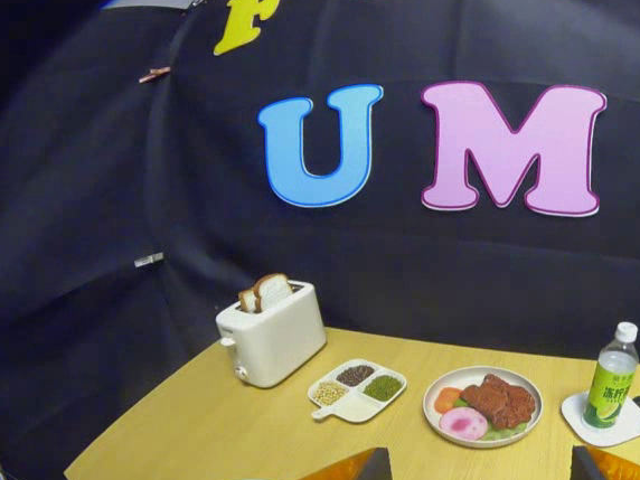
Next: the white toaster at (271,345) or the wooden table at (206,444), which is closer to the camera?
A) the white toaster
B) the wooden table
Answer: B) the wooden table
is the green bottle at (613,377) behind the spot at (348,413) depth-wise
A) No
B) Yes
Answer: A) No
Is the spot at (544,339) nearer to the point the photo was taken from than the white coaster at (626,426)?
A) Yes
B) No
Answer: B) No
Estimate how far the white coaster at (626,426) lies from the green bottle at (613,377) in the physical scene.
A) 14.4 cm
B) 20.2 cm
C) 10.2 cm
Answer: A) 14.4 cm
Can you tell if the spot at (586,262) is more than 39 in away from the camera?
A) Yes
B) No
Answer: B) No
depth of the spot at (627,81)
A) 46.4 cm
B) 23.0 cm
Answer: A) 46.4 cm
